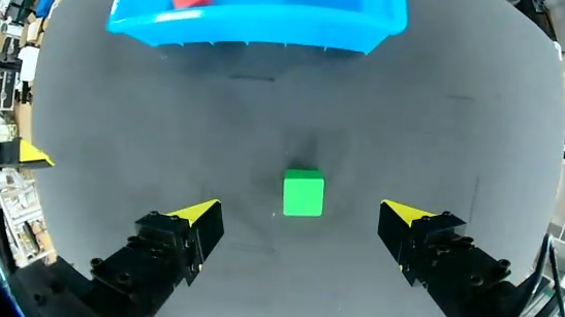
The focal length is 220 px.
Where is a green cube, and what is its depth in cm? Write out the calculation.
Location: (303, 185)
Edge pixels: (283, 193), (323, 193)
Size in pixels = 323 - 283 = 40 px
Real size ~ 2.9 cm
Distance from the camera = focal length * real size / size in pixels = 220 * 2.9 / 40 = 15.9 cm
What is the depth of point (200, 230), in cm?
7.4
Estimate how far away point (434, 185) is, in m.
0.185
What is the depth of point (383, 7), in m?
0.123
